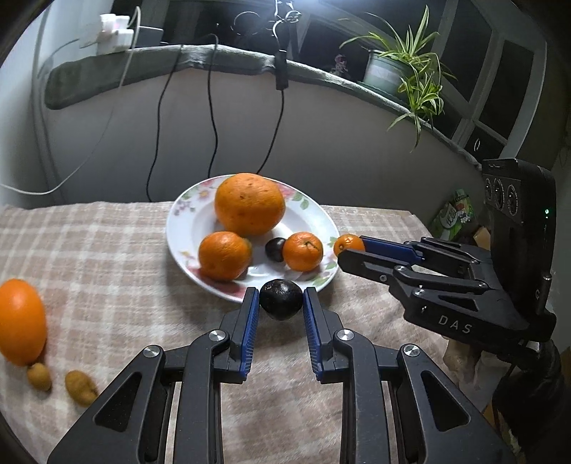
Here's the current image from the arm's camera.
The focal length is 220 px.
width of the large orange seen at (x=225, y=255) in scene	4.0 cm.
width across the small dark fruit seen at (x=280, y=297)	2.2 cm.
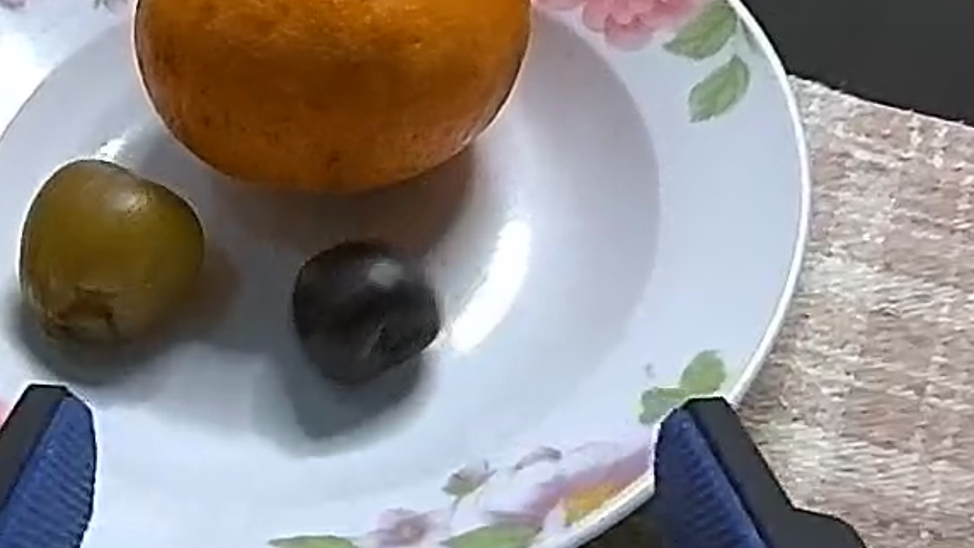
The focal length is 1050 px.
width of the dark fruit seen at (x=363, y=307) in scene	2.3 cm.
